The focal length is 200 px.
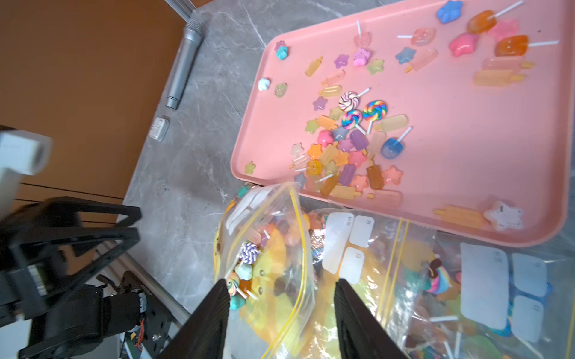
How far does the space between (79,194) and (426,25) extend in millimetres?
810

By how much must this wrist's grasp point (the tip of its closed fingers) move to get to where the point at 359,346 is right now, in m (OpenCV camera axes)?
(0.026, 0.003, -0.027)

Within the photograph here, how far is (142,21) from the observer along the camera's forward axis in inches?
23.36

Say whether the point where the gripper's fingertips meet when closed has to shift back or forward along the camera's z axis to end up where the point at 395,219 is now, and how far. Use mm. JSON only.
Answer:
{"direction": "forward", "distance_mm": 81}

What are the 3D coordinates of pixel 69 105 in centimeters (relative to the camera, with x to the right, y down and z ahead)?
(-52.3, -16.0, 49.8)

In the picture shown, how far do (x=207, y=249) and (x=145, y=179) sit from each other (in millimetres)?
315

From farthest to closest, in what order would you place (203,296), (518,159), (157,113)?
(157,113)
(203,296)
(518,159)

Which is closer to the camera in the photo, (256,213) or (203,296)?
(256,213)

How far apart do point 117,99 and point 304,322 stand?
0.69m

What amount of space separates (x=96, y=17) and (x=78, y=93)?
0.617ft

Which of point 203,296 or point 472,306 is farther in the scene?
point 203,296

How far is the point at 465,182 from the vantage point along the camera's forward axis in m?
0.20

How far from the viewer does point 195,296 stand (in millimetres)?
348

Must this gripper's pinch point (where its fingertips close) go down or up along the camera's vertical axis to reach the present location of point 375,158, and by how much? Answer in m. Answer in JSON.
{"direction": "up", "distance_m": 0.070}

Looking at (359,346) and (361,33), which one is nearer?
(359,346)

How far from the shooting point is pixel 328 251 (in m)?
0.21

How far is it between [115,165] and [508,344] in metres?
0.80

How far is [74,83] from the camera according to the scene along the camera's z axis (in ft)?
1.64

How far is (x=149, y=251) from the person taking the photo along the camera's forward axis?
0.45m

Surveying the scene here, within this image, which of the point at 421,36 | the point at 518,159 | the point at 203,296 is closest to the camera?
the point at 518,159

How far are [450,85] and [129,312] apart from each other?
1.966 ft

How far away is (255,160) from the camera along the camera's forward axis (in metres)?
0.35

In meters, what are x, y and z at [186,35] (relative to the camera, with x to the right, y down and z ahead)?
(-0.254, -0.348, 0.538)

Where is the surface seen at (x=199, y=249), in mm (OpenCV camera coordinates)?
(-151, 127, 373)

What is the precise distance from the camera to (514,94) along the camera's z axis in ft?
0.64

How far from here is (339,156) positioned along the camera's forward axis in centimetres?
27.0

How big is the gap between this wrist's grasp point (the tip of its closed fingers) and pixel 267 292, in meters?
0.16
